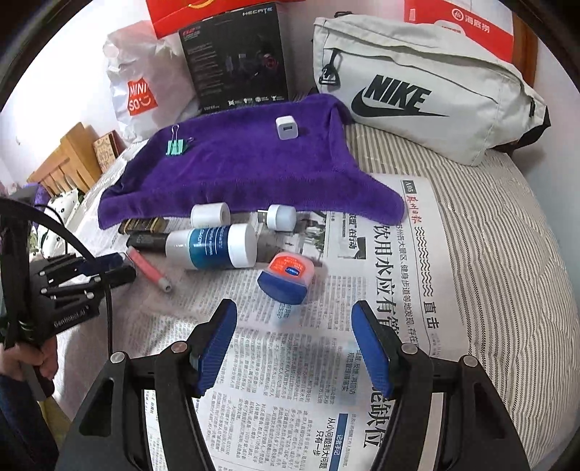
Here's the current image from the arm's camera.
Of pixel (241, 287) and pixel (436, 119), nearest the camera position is pixel (241, 287).
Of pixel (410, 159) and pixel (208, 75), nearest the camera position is pixel (410, 159).
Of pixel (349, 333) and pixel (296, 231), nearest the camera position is pixel (349, 333).
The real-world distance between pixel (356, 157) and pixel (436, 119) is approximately 5.2 in.
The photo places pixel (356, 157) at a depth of 10.3 in.
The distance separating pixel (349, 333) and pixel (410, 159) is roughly 9.5 in.
